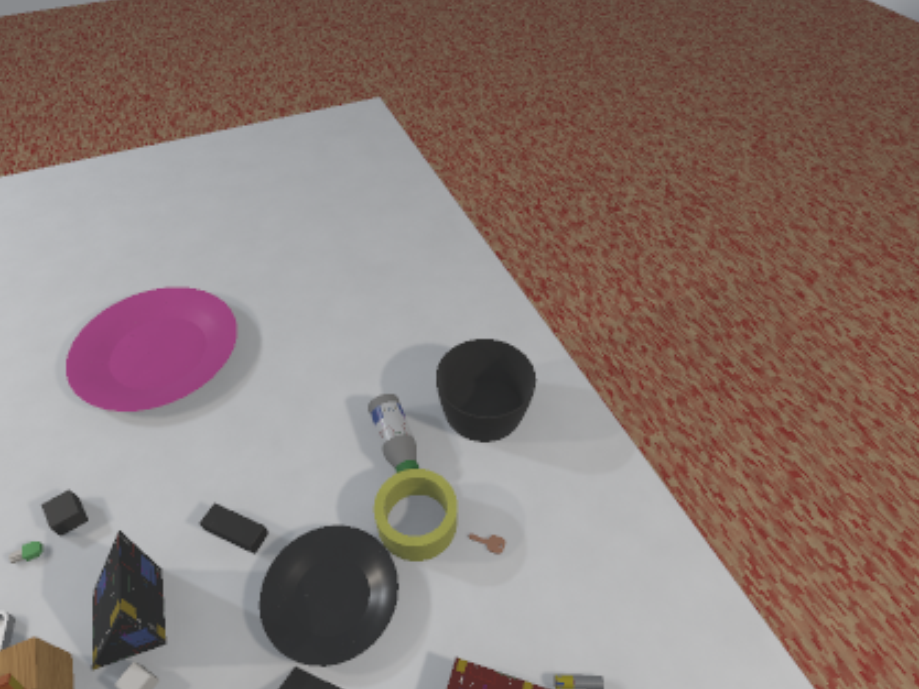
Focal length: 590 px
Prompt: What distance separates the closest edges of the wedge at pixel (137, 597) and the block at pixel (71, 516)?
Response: around 92 millimetres

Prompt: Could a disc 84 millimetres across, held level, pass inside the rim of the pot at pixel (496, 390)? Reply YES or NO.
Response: YES

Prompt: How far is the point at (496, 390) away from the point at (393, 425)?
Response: around 175 millimetres

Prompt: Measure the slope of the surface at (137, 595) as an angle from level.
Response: around 90 degrees

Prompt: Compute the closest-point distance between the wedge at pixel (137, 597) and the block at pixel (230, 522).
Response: around 62 millimetres

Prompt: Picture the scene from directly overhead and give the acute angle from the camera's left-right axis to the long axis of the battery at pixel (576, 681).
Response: around 1 degree

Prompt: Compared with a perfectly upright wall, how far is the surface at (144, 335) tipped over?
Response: around 89 degrees

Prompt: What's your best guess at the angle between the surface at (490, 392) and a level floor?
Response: around 1 degree

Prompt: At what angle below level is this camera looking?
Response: around 49 degrees

